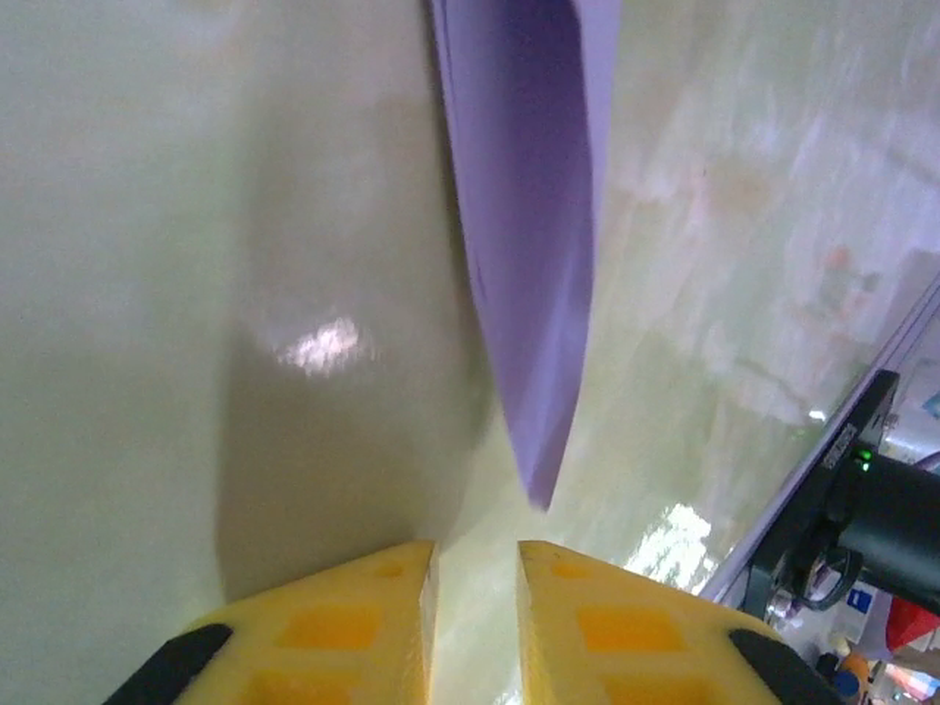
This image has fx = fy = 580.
### As seen by the hand camera, should the hand move up or down to line up on the lilac paper at (x=526, y=65)?
Up, in the image.

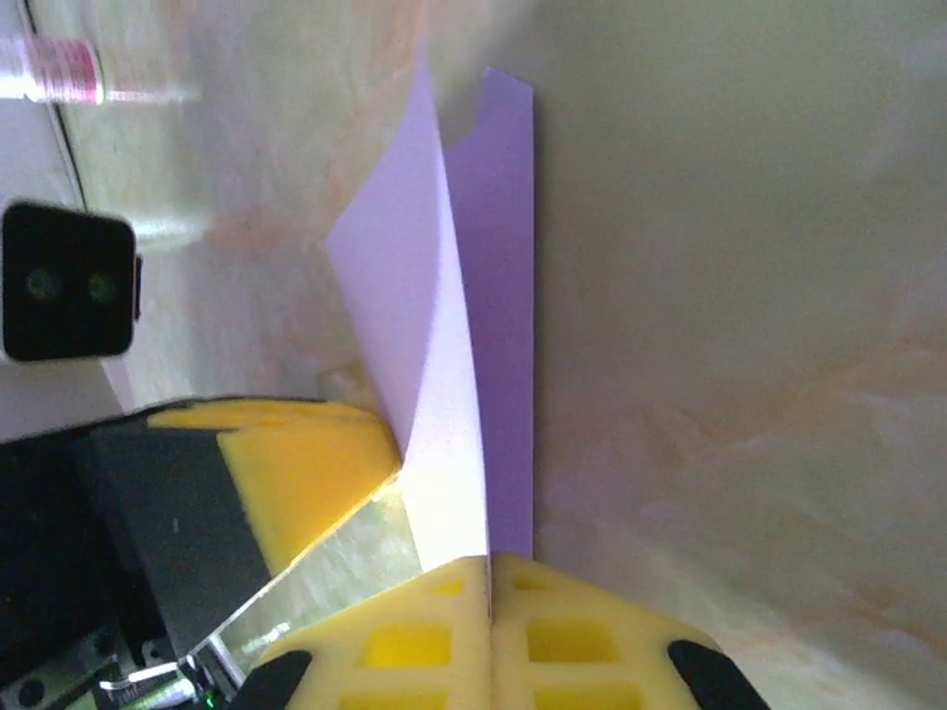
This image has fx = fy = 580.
### As seen by the hand camera, should the hand move up or down to line up on the lilac paper at (x=489, y=166)?
Up, in the image.

